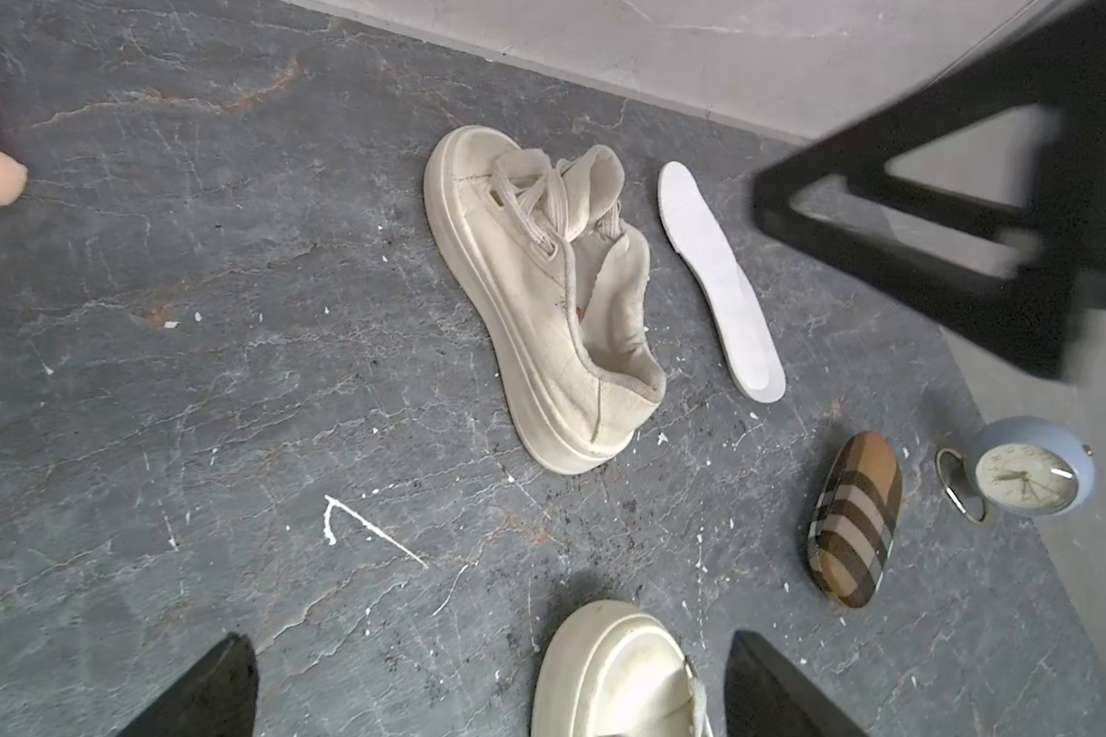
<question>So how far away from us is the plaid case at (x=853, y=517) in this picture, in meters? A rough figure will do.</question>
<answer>0.43 m</answer>
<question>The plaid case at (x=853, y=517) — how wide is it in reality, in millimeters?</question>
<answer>65 mm</answer>
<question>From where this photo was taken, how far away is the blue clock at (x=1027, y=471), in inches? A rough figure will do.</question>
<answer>20 in</answer>
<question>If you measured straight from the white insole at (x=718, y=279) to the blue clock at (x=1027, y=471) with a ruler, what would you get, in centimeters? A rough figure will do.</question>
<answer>34 cm</answer>
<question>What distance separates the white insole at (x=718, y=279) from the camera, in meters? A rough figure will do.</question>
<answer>0.52 m</answer>
